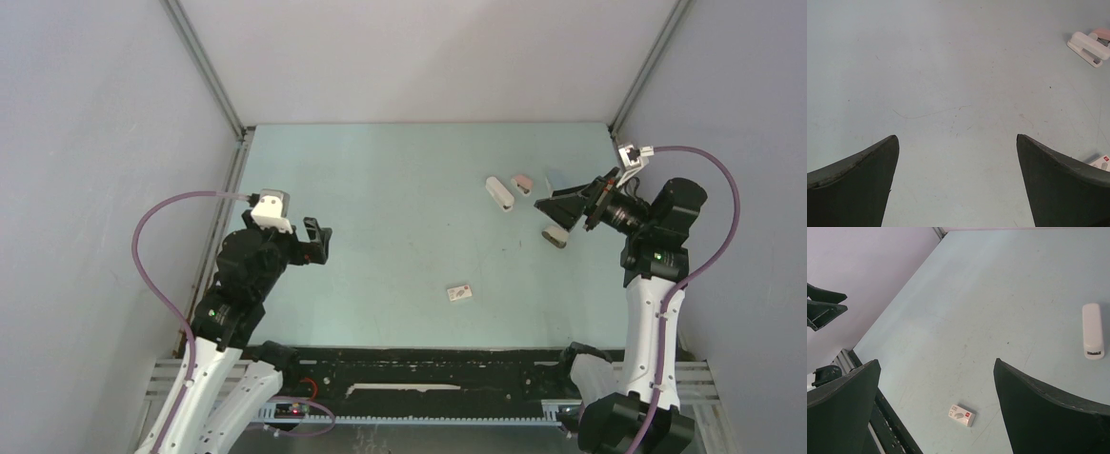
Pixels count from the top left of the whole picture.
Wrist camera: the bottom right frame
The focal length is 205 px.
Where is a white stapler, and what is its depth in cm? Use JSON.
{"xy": [1092, 331], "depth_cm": 35.6}
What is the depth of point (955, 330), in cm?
60.6
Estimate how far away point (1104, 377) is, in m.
0.350
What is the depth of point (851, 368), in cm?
82.2
